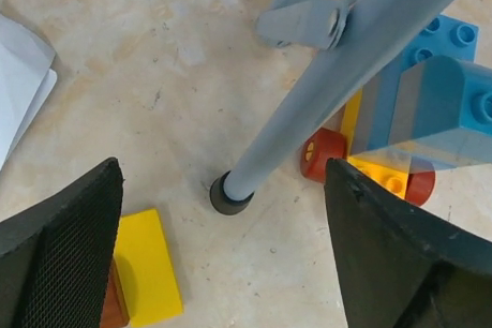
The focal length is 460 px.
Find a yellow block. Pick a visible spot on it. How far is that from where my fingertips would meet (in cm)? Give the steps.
Where the fingertips would meet: pixel (224, 170), depth ≈ 14.9 cm
Yellow block: pixel (142, 252), depth ≈ 21.3 cm
Ahead = object depth − fingertip depth = 21.3 − 14.9 = 6.4 cm
Right of the fingertips ≈ -3.8 cm
Down from the fingertips ≈ 4.6 cm
Distance = √(ahead² + right² + down²) = √(6.4² + (-3.8)² + 4.6²) = 8.7 cm
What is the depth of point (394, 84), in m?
0.195
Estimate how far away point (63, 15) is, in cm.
24.4
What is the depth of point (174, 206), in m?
0.233
